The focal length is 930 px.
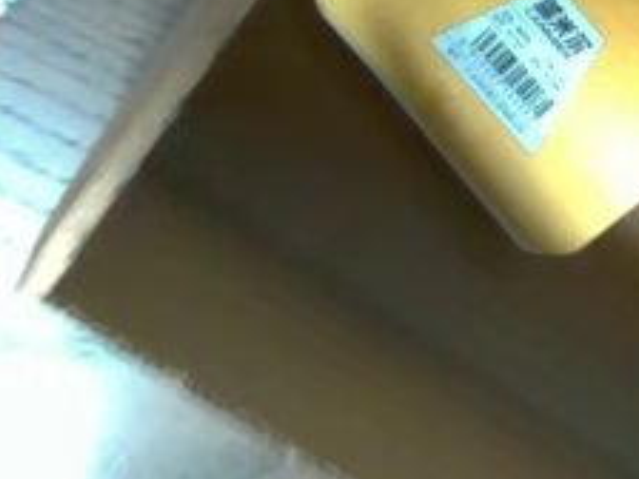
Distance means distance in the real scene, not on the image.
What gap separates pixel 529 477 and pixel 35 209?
0.12m

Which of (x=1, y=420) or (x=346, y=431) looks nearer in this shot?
(x=346, y=431)

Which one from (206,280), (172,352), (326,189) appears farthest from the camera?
(326,189)

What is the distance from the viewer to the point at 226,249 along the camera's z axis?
7.69 inches

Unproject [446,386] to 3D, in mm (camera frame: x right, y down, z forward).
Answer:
(29, 34, 213)

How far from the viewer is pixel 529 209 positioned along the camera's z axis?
198 mm

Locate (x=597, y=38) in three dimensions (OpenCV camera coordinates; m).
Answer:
(0.056, -0.040, 0.185)

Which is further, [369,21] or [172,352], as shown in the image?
[369,21]

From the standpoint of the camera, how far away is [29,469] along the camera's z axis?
0.23 m

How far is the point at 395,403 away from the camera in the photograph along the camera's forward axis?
17.3 cm

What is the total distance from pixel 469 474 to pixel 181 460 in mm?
97

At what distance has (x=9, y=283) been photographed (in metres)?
0.22

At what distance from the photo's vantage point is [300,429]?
131mm

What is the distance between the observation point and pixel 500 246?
223 millimetres

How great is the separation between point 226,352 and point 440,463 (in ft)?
0.14

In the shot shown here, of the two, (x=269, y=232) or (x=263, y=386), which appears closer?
(x=263, y=386)

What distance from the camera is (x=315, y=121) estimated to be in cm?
21.0

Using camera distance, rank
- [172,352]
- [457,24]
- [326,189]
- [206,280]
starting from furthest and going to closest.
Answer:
1. [326,189]
2. [457,24]
3. [206,280]
4. [172,352]

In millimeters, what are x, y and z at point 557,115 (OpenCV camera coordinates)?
(49, -25, 189)

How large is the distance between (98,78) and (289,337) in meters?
0.08

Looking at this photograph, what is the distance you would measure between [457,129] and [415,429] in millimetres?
64

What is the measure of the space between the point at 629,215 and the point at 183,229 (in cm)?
10.9

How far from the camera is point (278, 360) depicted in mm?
153
